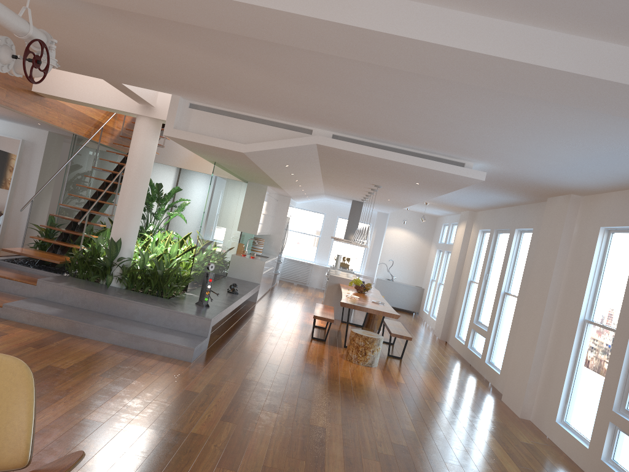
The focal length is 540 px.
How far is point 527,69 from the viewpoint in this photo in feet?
8.65

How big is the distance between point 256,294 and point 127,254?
3.93 meters

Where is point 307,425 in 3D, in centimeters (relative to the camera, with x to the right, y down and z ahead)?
(-6, 161, 464)

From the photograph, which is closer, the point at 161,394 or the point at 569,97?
the point at 569,97

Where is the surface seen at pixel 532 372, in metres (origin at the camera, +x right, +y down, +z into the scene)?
(2.57, 1.60, 6.42)

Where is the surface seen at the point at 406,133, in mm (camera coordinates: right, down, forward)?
(857, -960, 5082)

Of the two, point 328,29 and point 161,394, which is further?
point 161,394

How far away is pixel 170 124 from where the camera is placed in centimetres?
578

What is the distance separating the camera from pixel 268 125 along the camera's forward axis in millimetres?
5920

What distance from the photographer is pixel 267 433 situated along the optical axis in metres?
4.27

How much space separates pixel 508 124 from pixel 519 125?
0.08 m

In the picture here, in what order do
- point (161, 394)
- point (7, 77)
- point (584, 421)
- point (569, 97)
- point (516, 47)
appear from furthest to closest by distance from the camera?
point (7, 77) → point (584, 421) → point (161, 394) → point (569, 97) → point (516, 47)

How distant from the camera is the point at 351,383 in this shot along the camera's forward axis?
6.30 metres

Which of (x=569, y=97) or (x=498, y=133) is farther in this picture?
(x=498, y=133)

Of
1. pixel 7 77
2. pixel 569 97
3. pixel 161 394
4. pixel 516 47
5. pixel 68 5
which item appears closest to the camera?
pixel 516 47

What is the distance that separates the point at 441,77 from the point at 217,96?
2890 millimetres

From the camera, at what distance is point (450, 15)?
257 centimetres

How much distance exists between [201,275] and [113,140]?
321 cm

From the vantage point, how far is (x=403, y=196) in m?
9.41

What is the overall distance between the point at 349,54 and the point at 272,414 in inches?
123

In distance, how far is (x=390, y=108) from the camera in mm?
4308

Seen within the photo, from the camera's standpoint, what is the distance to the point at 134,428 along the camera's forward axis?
3825mm

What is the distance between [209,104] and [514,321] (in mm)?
5043
